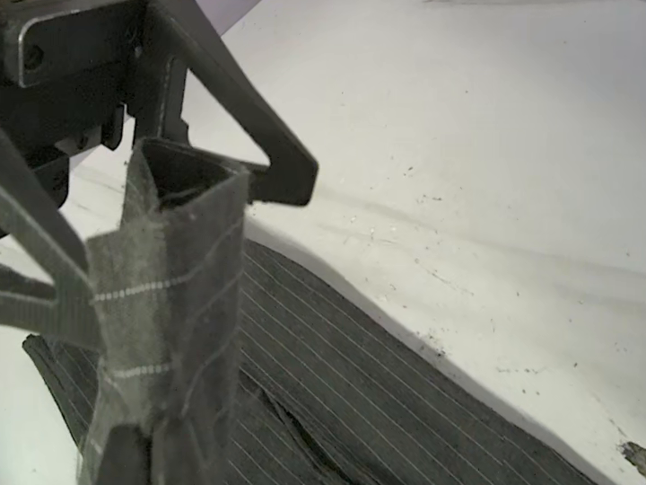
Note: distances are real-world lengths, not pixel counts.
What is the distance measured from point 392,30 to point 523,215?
0.727ft

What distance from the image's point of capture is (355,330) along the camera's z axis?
1.613 feet

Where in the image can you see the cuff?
[168,258]

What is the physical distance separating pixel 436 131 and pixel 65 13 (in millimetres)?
431

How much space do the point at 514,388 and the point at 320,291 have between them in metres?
0.14

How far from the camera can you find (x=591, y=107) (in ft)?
1.73

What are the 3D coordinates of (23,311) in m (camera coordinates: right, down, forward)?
(-0.067, 0.016, 0.131)

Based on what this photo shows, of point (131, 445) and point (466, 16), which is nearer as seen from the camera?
point (131, 445)

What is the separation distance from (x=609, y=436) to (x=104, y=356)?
396 millimetres

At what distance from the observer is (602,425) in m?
0.43

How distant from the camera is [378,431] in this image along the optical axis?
461 millimetres

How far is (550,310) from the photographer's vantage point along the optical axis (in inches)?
18.48

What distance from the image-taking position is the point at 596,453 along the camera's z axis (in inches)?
16.92

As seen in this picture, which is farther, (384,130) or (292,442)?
(384,130)

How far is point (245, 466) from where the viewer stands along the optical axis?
1.549 ft

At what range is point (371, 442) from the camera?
1.508 feet

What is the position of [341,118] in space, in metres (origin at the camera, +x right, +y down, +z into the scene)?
(0.015, -0.111, 0.592)

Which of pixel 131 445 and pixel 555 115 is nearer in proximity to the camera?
pixel 131 445
